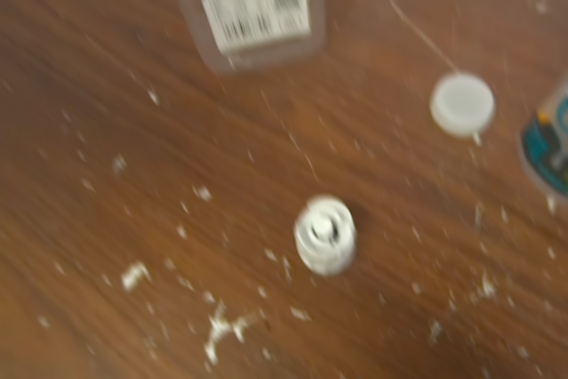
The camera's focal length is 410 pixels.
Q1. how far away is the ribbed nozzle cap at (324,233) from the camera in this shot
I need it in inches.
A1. 9 inches

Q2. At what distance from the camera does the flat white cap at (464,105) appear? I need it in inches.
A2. 11 inches

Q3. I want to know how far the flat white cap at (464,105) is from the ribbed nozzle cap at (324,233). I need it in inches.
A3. 5 inches

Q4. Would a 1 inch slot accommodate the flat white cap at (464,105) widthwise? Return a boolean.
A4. false

